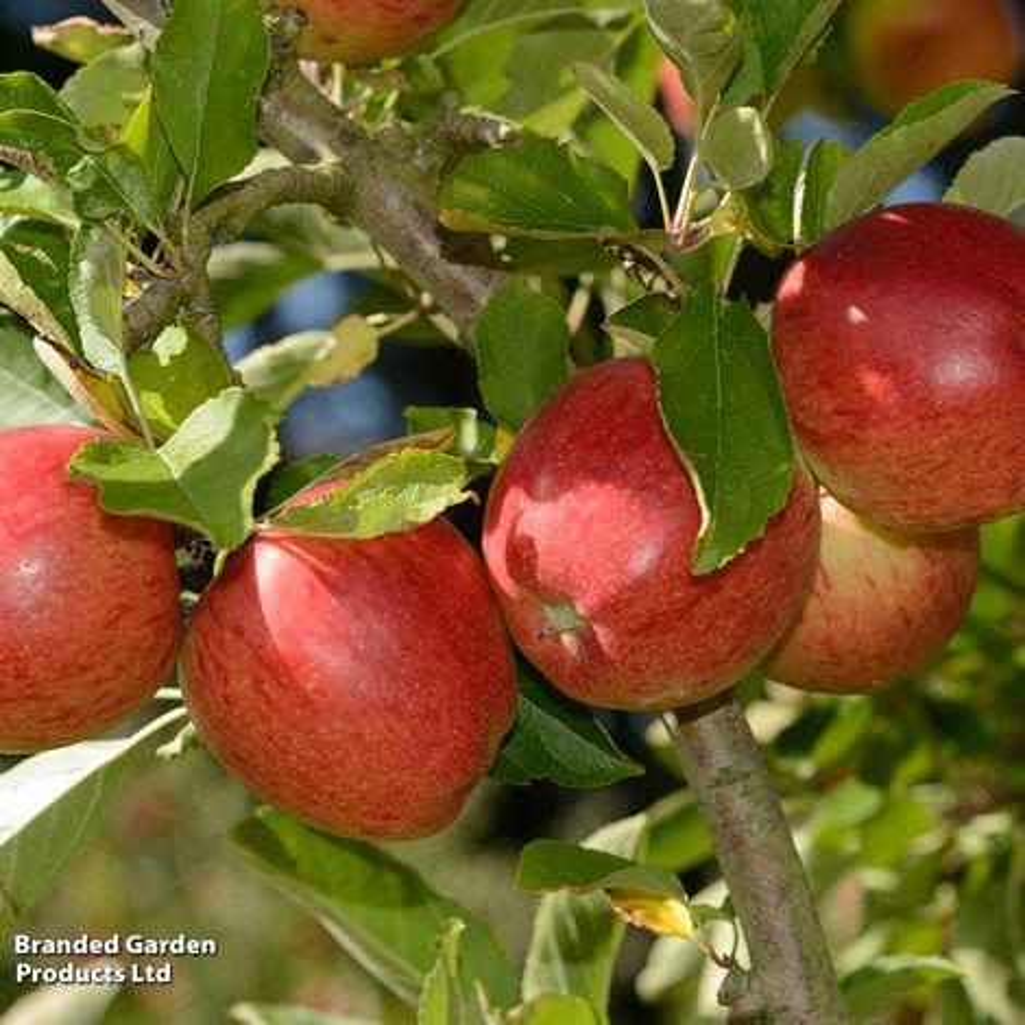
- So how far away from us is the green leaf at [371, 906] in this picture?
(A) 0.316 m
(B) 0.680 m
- (B)
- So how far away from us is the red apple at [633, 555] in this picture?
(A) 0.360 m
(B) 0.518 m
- (B)
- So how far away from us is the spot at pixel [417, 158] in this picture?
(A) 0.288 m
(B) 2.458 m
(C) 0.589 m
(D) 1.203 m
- (C)
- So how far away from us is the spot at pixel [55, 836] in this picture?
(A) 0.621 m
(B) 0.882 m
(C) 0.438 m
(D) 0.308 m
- (A)
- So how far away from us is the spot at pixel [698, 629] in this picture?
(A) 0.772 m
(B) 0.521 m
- (B)
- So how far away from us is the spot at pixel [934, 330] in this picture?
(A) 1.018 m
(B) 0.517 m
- (B)
